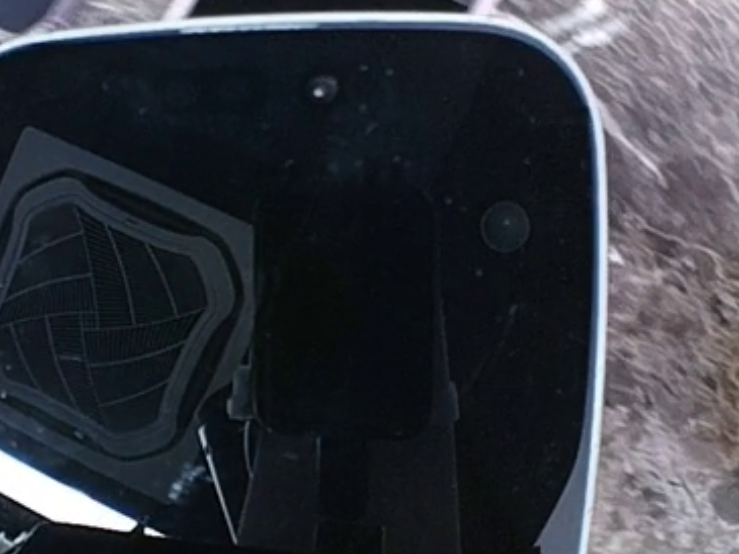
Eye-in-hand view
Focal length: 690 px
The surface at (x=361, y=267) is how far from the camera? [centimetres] 7.3 centimetres, roughly.
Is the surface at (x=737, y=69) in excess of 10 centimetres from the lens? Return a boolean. true
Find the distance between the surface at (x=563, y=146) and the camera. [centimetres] Close to 7.4 centimetres.
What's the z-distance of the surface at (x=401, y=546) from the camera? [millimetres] About 71 millimetres.
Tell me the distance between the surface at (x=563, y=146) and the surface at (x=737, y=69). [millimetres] Roughly 154 millimetres.
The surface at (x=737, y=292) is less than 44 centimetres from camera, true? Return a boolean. true
